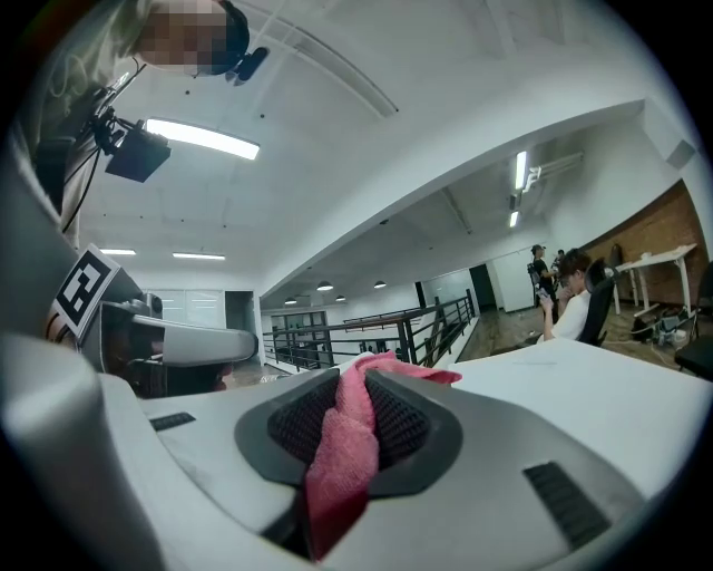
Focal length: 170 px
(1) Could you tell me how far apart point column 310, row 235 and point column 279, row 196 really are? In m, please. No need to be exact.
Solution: About 1.2m.
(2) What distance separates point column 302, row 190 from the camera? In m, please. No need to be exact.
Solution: About 2.9m.
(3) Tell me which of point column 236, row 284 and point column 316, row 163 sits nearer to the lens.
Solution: Point column 316, row 163.
